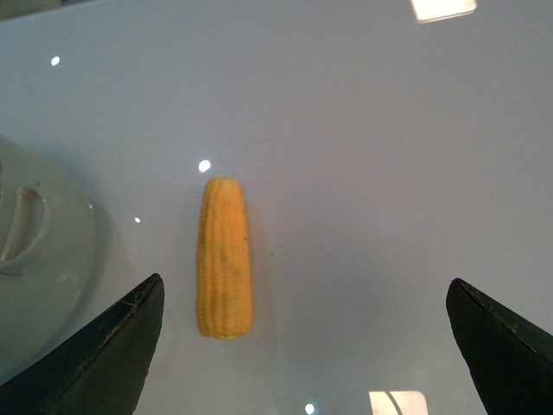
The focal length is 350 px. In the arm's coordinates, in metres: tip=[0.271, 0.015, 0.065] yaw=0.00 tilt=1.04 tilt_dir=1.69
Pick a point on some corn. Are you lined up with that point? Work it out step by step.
Corn: at (225, 258)
Going straight down, the gripper lands at: (336, 363)
Offset right in the image: about -0.089 m
Offset up in the image: about 0.081 m
Image right, in the arm's axes = (cos(yaw), sin(yaw)) = (cos(0.00), sin(0.00)) = (1.000, 0.000)
Image up, in the arm's axes = (-sin(yaw), cos(yaw)) = (0.000, 1.000)
Move = offset right * image right + offset up * image up = -0.089 * (1.000, 0.000) + 0.081 * (0.000, 1.000) = (-0.089, 0.081) m
New position = tip + move = (0.271, 0.015) + (-0.089, 0.081) = (0.182, 0.096) m
Distance to move = sqrt((-0.089)^2 + 0.081^2) = 0.120 m
Lined up (within 0.02 m)? 0.120 >= 0.02, so no
